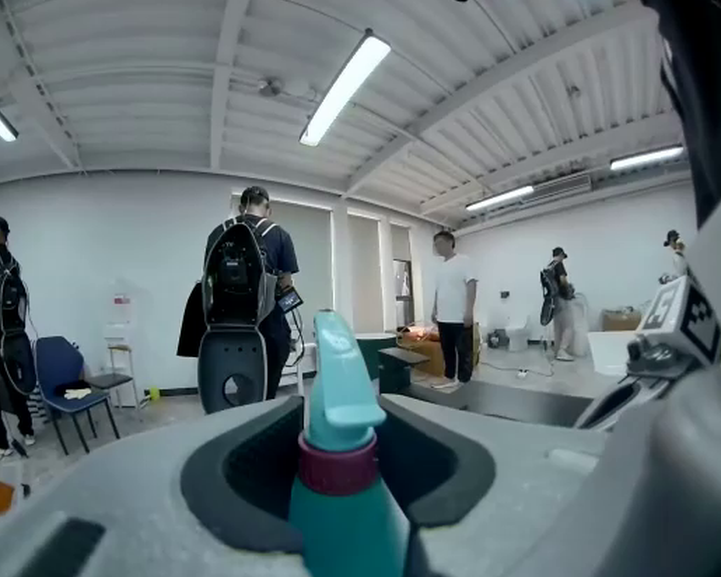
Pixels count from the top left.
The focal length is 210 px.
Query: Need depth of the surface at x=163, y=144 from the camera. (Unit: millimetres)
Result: 1568 mm
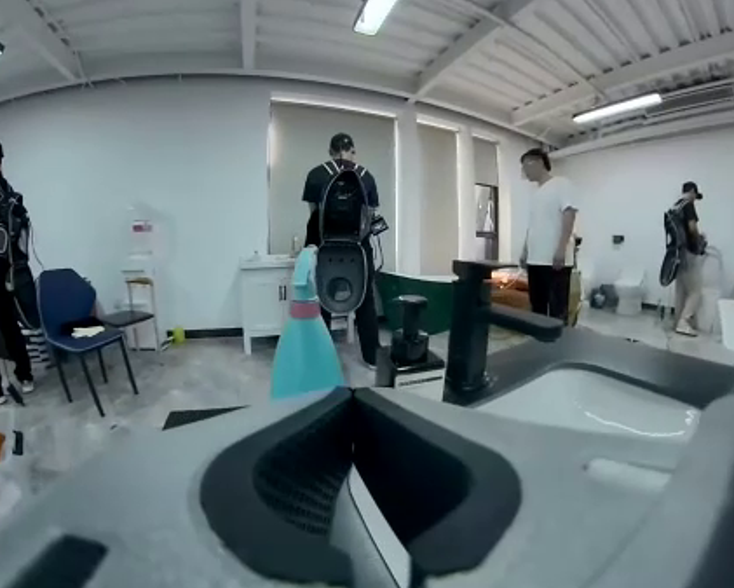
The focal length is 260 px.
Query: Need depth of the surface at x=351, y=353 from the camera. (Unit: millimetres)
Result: 2301 mm
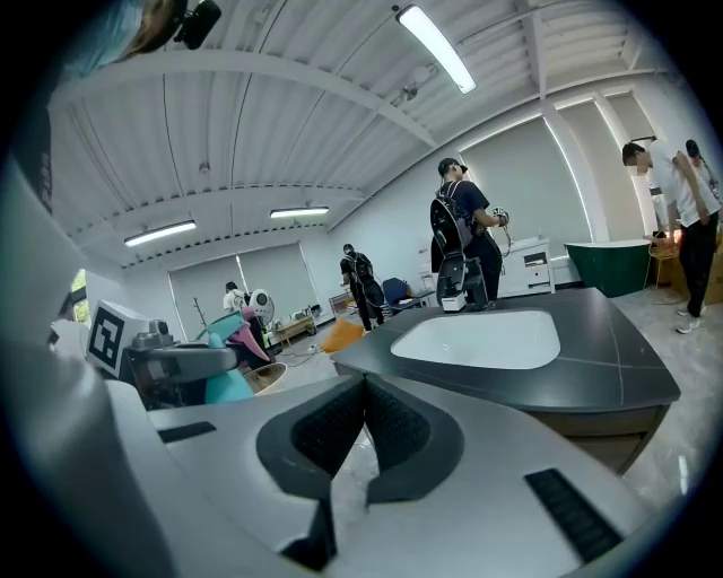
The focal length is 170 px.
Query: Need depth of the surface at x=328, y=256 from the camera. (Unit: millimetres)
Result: 5054 mm
